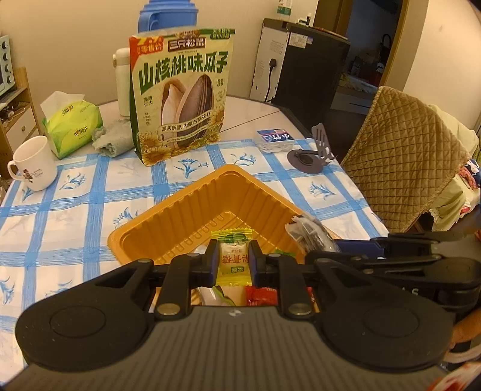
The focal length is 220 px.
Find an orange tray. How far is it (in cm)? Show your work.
Location: (180, 210)
Edge pixels: (139, 215), (304, 213)
Size in pixels = sqrt((304 - 139)**2 + (215 - 213)**2) = 165 px
Actual size ~ 20.9 cm
Distance = focal length * actual size / size in pixels = 220 * 20.9 / 165 = 27.9 cm
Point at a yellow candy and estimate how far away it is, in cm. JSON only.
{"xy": [234, 259], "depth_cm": 14.0}
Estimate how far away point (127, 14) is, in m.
0.68
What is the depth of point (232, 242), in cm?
14.5
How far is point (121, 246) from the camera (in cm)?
21.9
